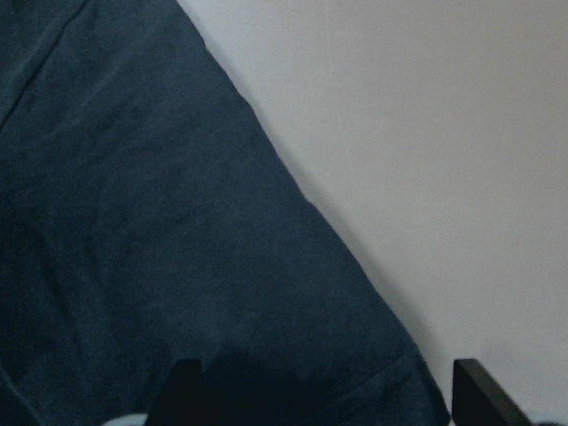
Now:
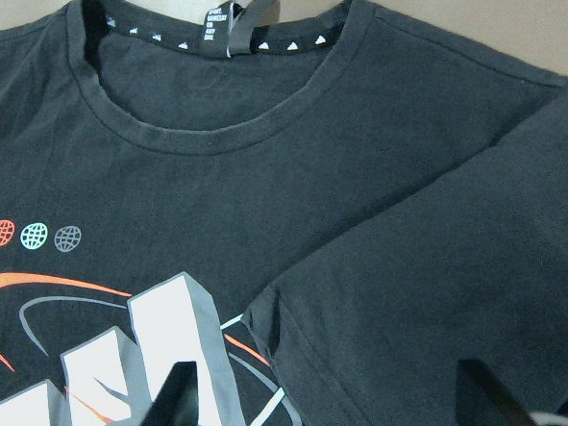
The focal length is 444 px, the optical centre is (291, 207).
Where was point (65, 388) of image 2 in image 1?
out of view
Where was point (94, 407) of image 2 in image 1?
out of view
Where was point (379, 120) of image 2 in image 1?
out of view
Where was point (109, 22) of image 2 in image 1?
out of view
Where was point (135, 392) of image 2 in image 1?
out of view
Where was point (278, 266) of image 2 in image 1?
out of view
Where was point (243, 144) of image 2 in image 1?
out of view
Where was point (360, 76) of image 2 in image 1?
out of view
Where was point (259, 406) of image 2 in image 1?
out of view
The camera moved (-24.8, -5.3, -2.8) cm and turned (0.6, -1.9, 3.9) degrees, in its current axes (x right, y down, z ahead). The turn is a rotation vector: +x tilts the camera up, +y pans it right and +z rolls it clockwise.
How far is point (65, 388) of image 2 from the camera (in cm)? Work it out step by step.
In image 1: out of view, so can't triangulate
Estimated depth ≈ 20.9 cm
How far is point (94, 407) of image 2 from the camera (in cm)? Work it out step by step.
In image 1: out of view, so can't triangulate
Estimated depth ≈ 20.5 cm
